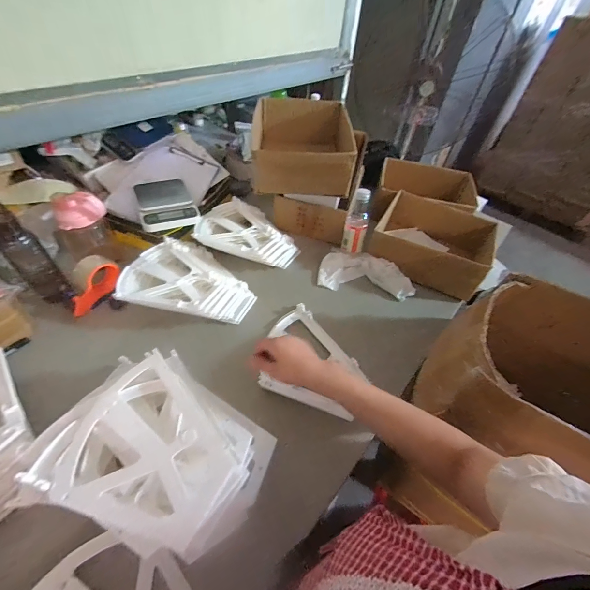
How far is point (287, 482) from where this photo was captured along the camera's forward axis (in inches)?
24.03

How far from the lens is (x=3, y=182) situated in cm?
79.9

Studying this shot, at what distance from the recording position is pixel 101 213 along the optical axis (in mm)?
698

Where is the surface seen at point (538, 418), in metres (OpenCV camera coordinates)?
(0.333, 0.168, 0.402)

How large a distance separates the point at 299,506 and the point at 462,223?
0.884 metres

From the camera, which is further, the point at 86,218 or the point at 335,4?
the point at 335,4

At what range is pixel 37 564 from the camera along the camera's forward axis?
1.477 feet

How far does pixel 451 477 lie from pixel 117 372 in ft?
1.864

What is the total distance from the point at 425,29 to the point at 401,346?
2148 millimetres

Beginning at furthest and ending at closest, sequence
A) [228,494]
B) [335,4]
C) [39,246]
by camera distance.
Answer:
[335,4] > [39,246] > [228,494]

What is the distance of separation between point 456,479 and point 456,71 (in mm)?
2644

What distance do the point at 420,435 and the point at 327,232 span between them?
65.5 centimetres

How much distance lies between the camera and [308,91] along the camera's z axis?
1.451 metres

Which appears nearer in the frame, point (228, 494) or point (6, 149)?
point (228, 494)

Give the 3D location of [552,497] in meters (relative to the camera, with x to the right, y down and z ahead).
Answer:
(0.199, 0.157, 0.228)

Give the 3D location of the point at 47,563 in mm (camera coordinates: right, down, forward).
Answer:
(-385, 418, 458)

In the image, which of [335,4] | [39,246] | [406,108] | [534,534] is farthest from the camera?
[406,108]

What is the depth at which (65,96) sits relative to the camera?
70.0 cm

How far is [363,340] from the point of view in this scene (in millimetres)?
797

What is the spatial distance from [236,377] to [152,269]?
0.335 m

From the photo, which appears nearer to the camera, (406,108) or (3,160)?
(3,160)

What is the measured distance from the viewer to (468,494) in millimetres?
364

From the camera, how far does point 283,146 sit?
0.976 metres
